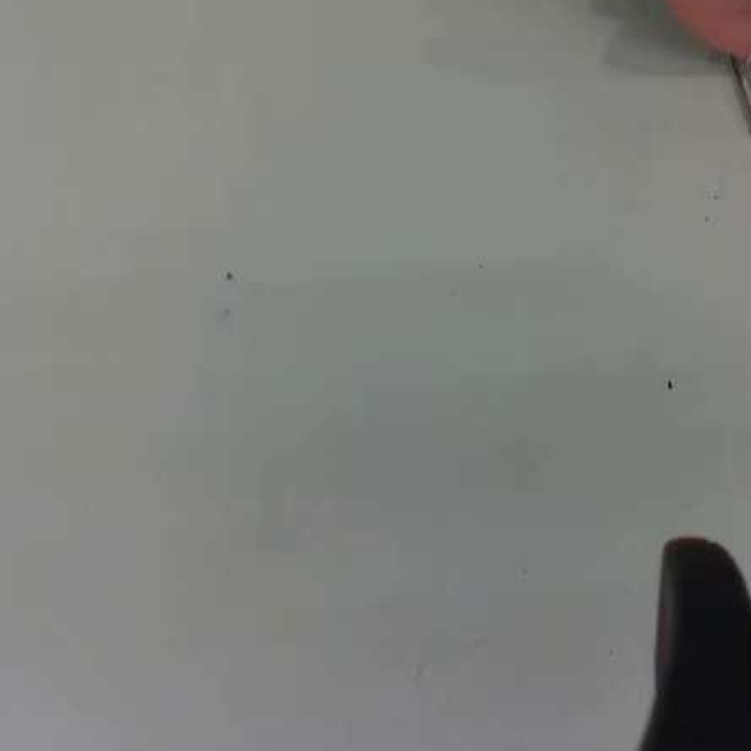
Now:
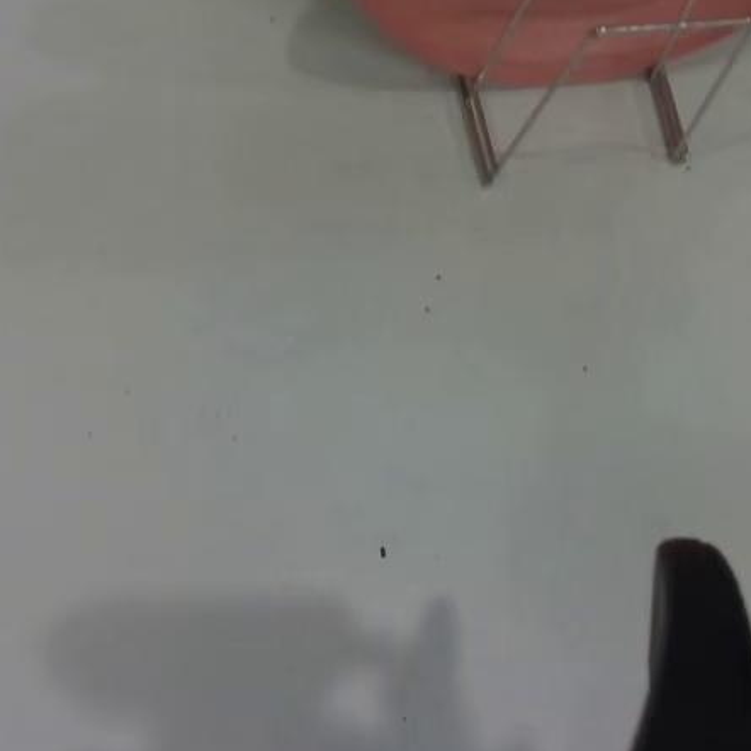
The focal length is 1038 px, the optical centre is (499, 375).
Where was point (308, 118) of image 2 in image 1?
[617, 96]
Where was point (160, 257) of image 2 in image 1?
[509, 184]
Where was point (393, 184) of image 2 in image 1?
[681, 136]
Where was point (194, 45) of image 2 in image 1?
[537, 54]
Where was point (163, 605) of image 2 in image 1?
[504, 409]
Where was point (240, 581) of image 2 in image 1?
[561, 398]
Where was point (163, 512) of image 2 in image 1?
[506, 347]
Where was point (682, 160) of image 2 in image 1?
out of view
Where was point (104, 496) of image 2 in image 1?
[465, 335]
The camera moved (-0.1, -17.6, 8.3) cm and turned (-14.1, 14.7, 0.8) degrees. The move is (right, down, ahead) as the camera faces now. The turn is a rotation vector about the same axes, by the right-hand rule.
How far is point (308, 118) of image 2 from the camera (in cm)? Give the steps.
Match in image 1: (617, 96)
Lens distortion: small
Without the rotation = (617, 96) rotated by (14.1, -14.7, -0.8) degrees = (340, -207)
Disparity in y = -207 − 118 = -325 px
Pixels from centre = -207 − 375 = -582 px
Depth = (focal length × move down − pixels from centre × move ahead) ÷ disparity = (1038 × (-17.6) − (-582) × 8.3) ÷ (-325) = (-18268.8 − (-4830.6)) ÷ (-325) = -13438.2 ÷ (-325) = 41.3 cm
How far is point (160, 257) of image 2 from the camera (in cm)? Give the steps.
Match in image 1: (509, 184)
Lens distortion: small
Without the rotation = (509, 184) rotated by (14.1, -14.7, -0.8) degrees = (220, -110)
Disparity in y = -110 − 257 = -367 px
Pixels from centre = -110 − 375 = -485 px
Depth = (focal length × move down − pixels from centre × move ahead) ÷ disparity = (1038 × (-17.6) − (-485) × 8.3) ÷ (-367) = (-18268.8 − (-4025.5)) ÷ (-367) = -14243.3 ÷ (-367) = 38.8 cm
